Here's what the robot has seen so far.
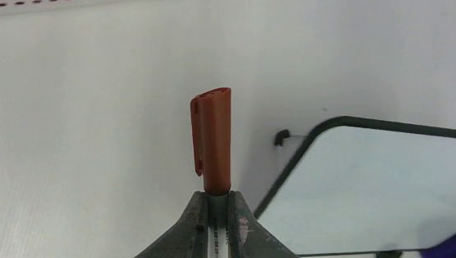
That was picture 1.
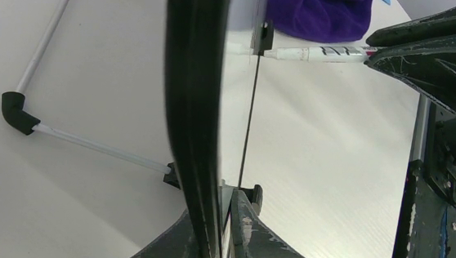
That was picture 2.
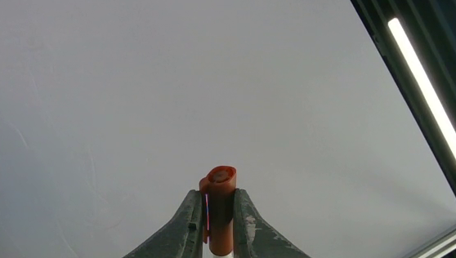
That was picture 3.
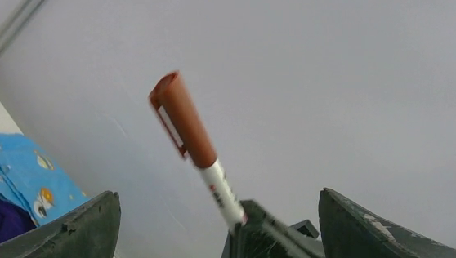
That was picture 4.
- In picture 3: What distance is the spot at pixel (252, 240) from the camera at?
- 0.089 m.
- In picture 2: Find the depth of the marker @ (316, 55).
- 0.234 m.
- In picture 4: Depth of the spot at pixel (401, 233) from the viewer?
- 0.094 m.
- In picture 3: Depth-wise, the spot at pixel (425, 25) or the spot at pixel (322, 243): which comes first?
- The spot at pixel (322, 243).
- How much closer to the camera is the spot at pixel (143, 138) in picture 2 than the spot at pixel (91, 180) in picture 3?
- 0.486 m.
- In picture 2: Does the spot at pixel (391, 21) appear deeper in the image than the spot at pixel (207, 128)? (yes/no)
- Yes.
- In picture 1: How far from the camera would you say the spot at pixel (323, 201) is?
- 0.305 m.
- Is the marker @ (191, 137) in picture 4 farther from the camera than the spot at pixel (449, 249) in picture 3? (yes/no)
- No.
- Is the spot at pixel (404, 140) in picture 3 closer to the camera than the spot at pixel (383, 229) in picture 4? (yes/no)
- No.
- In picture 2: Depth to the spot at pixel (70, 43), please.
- 0.232 m.
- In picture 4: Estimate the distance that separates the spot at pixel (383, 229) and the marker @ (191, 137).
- 0.077 m.
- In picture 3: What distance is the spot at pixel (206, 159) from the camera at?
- 0.745 m.
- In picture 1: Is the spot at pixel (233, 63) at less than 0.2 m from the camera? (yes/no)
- No.
